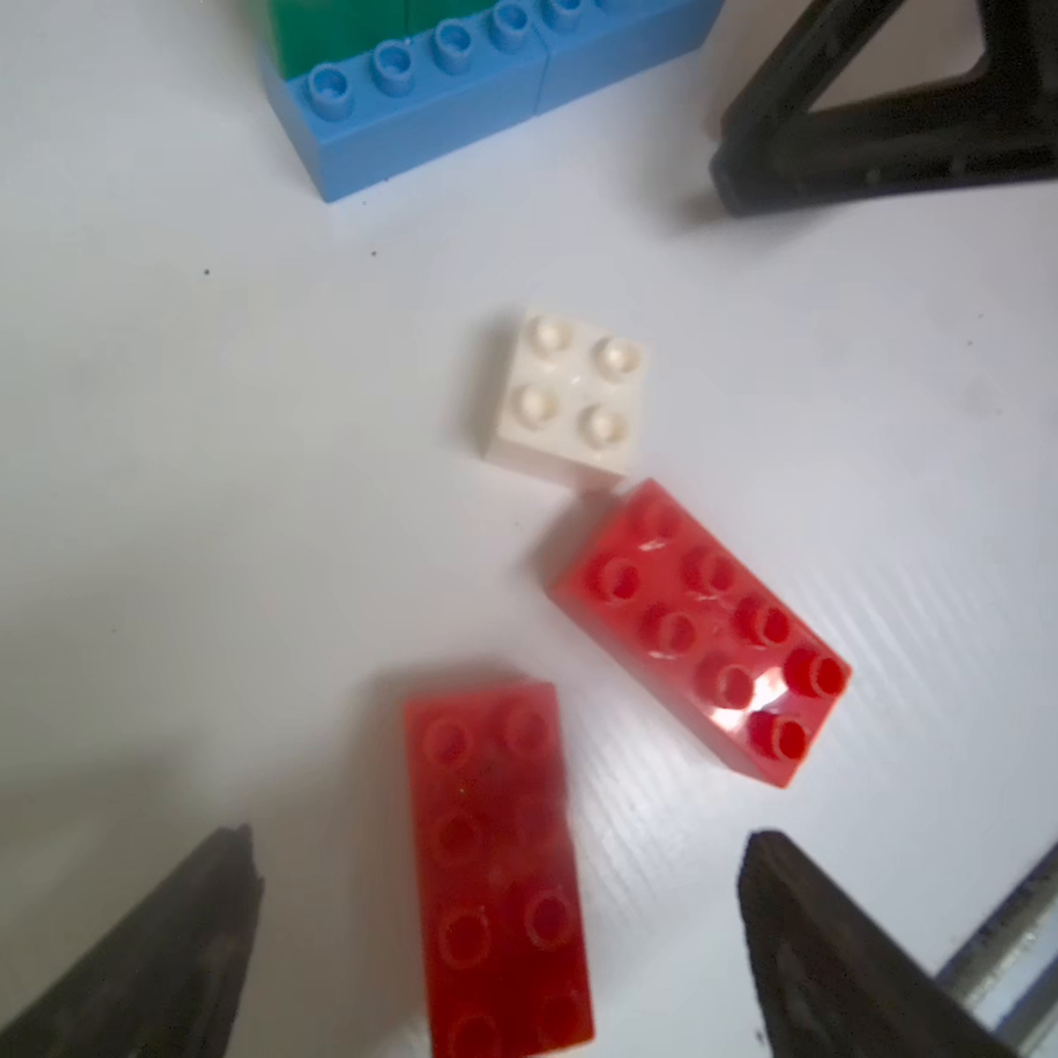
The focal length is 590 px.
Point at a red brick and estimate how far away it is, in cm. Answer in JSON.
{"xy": [698, 631], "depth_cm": 12.5}
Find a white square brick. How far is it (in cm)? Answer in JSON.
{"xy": [566, 393], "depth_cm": 13.2}
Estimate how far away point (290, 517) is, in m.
0.14
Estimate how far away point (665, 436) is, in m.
0.16
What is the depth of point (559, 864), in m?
0.11
